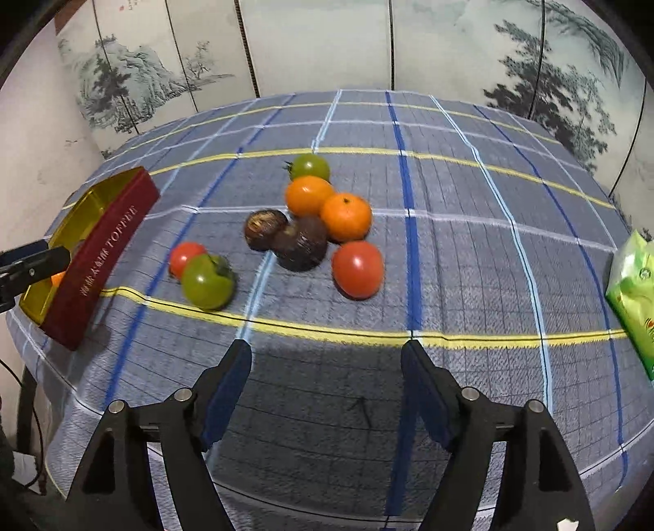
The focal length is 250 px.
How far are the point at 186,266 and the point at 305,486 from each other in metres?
0.15

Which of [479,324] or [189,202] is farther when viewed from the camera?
[189,202]

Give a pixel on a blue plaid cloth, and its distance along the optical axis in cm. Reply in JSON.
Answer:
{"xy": [470, 245], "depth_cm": 17.4}

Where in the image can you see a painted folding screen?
[319, 45]

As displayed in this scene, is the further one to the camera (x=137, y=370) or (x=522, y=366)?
(x=137, y=370)

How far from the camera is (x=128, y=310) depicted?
6.48 inches

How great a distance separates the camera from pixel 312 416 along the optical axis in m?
0.12

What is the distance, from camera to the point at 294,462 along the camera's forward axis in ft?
0.35

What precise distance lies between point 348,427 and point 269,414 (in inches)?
1.76

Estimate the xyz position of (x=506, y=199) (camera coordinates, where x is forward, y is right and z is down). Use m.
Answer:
(0.204, 0.191, -0.082)

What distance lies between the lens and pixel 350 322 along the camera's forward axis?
15.1 centimetres

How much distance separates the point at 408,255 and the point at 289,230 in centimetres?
8.6

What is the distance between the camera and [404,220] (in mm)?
195

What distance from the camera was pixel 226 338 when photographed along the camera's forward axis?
15.2 centimetres

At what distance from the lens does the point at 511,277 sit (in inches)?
6.05

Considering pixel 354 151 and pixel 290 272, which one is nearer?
pixel 290 272

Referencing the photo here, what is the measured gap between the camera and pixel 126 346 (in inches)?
5.96

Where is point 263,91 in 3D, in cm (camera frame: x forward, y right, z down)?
(73.5, -23.4, -70.2)

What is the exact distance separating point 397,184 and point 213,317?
0.654 ft

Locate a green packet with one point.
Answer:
(634, 302)
